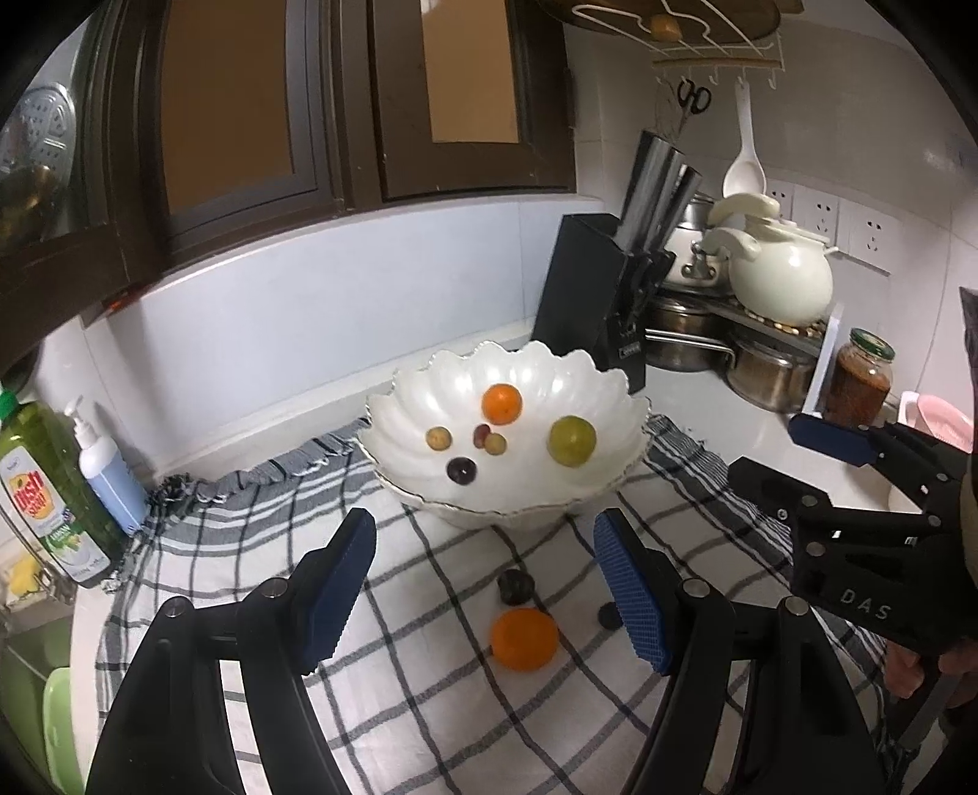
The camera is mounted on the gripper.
(1) If every pixel's x is replaced by image width minus x, does the cream kettle then sit to the right or left of the black knife block at (x=590, y=294)?
Solution: Left
(2) Which piece, right or left, would the cream kettle land in if the picture were sliced top to bottom at a point between the green fruit at (x=572, y=441) and the cream kettle?
Solution: Right
